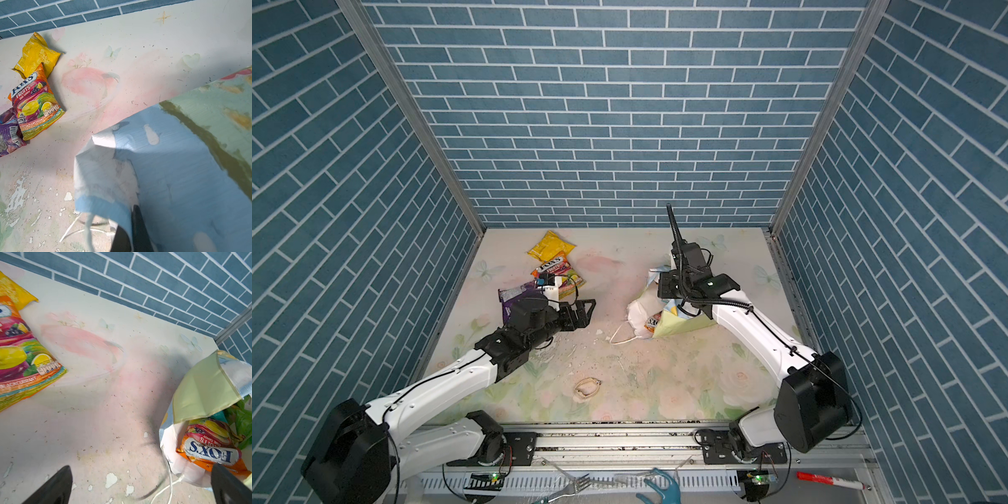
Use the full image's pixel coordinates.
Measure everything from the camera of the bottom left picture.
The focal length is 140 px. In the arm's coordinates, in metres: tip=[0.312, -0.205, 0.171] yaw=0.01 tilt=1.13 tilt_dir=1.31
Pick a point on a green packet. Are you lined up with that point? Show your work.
Green packet: pixel (249, 421)
Where the gripper would land if lowered straight down: (84, 483)
Gap right in the image ≈ 0.300 m
Gap up in the image ≈ 0.105 m
Image right, in the arm's axes = (cos(yaw), sin(yaw)) = (cos(0.01), sin(0.01)) = (1.000, 0.010)
Image up, in the arm's axes = (-sin(yaw), cos(yaw)) = (-0.010, 1.000)
Move = gap right × image right + gap up × image up = 0.300 × (1.000, 0.010) + 0.105 × (-0.010, 1.000) = (0.299, 0.108) m
Target = tip + move = (0.312, -0.205) + (0.299, 0.108) = (0.611, -0.097) m
Length of the move = √(0.299² + 0.108²) = 0.318 m
Lined up (within 0.02 m)? 0.318 ≥ 0.02, so no
